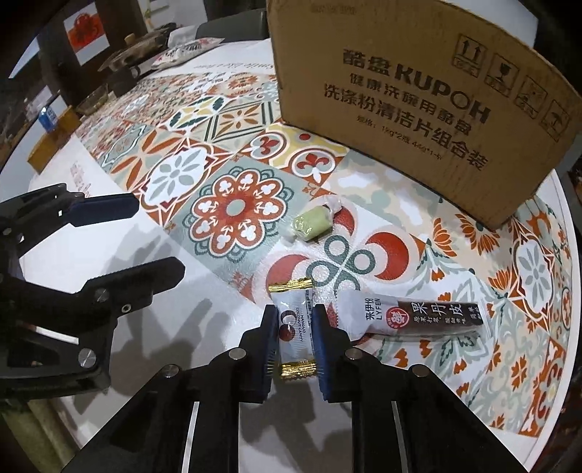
Query: Locate the green wrapped candy and estimate the distance from the camera (inches). Don't guess: give "NOT_FOUND" if it isn't shown.
Result: (x=313, y=226), 5.7 in
Query: the depth at the spot at (x=315, y=308) in inches? Leave out the unit.
Result: 4.5
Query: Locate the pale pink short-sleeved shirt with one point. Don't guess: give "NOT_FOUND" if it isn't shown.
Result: NOT_FOUND
Query: Point to a long dark fruit-leather packet. Don't guess: give "NOT_FOUND" if it isn't shown.
Result: (x=418, y=317)
Query: The spot at (x=220, y=270) from the spot at (x=307, y=418), distance in inches? Leave out the unit.
Result: 4.3
